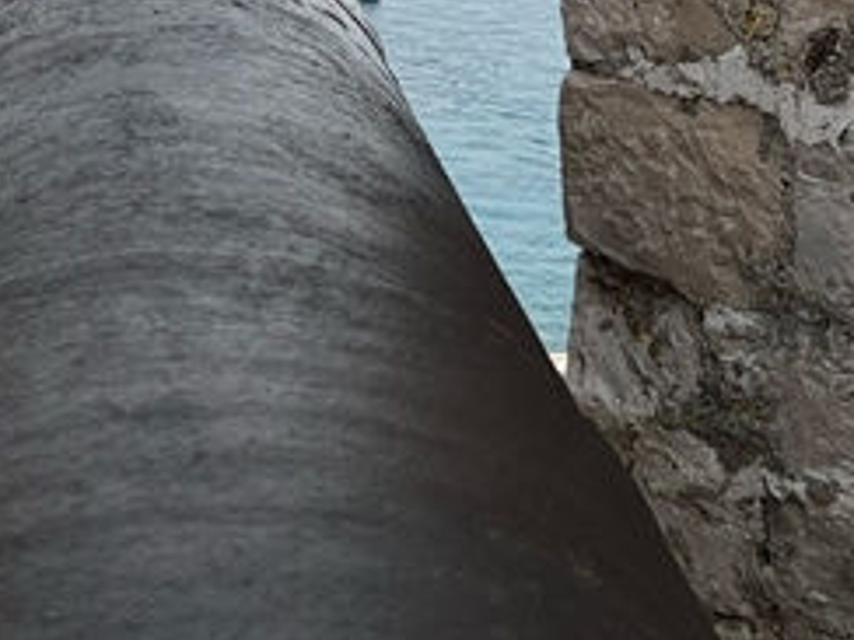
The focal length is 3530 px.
how wide the stone block at (677, 190) is?
0.32 metres
From where this photo was taken, how far away is the stone block at (677, 190)?
4.11 metres
